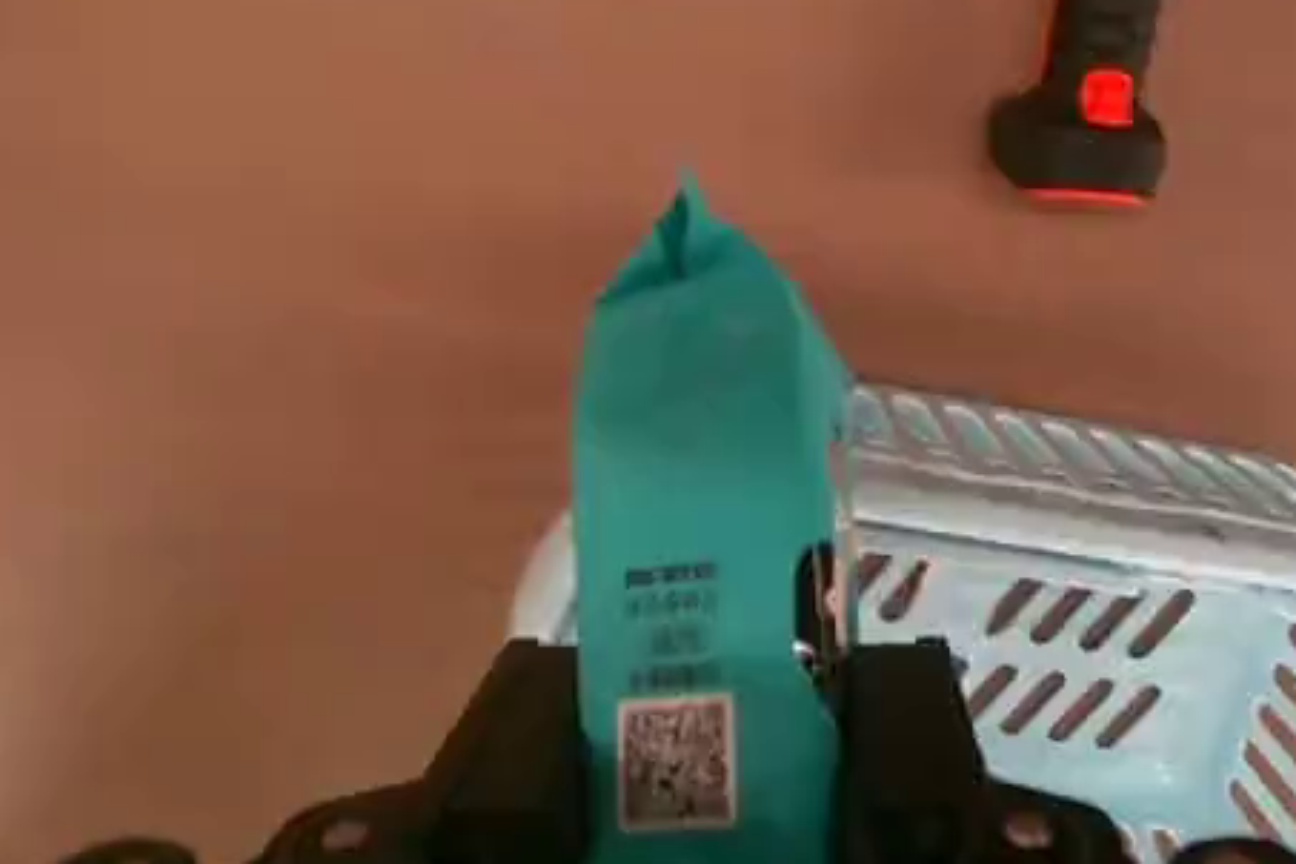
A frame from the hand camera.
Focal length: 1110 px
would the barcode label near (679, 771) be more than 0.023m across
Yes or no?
No
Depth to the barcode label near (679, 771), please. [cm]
Around 11cm
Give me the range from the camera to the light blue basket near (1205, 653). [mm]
Around 472mm
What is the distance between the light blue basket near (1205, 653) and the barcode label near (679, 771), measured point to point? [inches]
Around 16in
